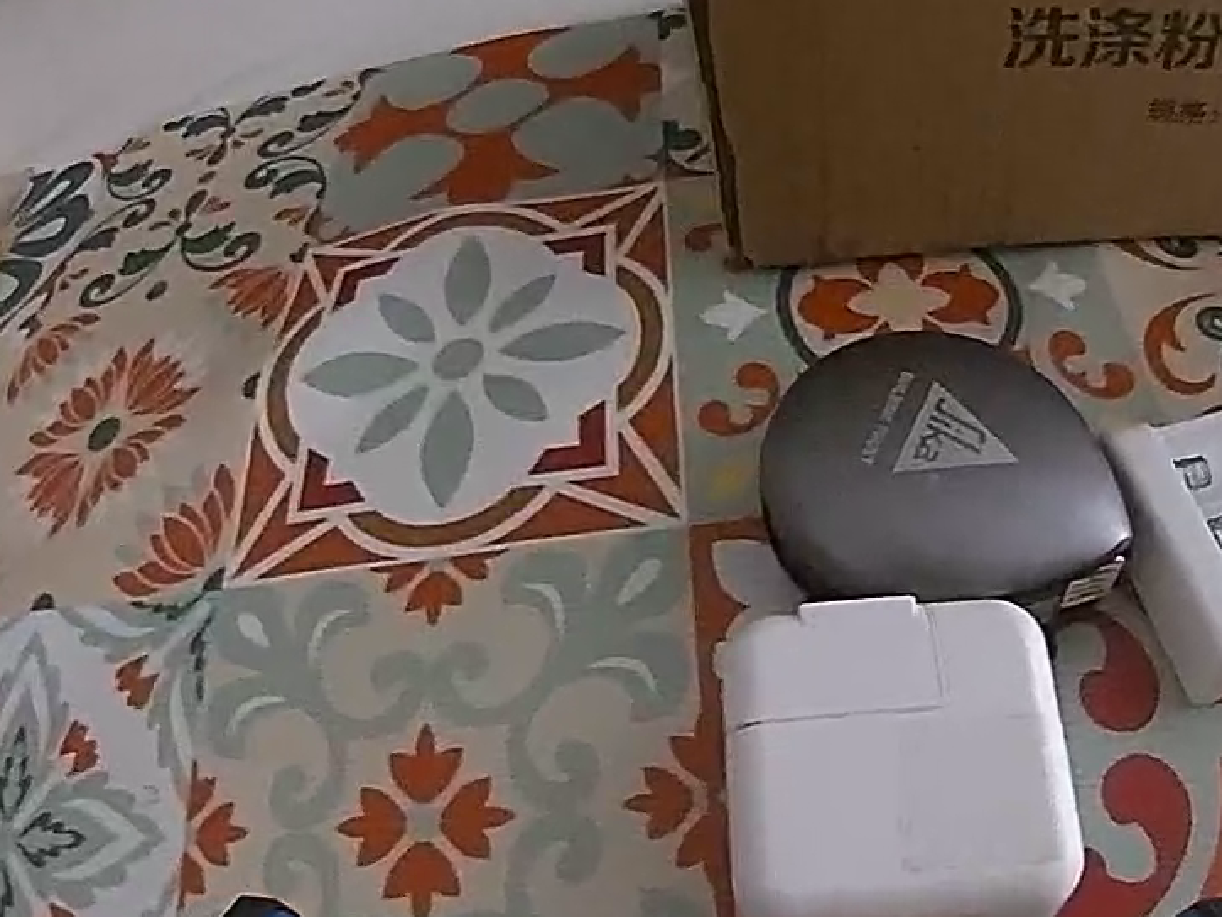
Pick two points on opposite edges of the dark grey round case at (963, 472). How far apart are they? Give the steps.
Actual size ≈ 5.8 cm
Endpoints: (758, 455), (1120, 485)
Size in pixels = sqrt((1120 - 758)^2 + (485 - 455)^2) = 363 px
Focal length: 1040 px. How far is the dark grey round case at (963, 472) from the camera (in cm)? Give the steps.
Distance = focal length * actual size / size in pixels = 1040 * 5.8 / 363 = 16.6 cm
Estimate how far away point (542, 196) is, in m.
0.24
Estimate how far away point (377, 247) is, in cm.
23.3
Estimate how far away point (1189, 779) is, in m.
0.15
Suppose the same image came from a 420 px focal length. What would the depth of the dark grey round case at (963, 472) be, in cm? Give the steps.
Distance = focal length * actual size / size in pixels = 420 * 5.8 / 363 = 6.7 cm
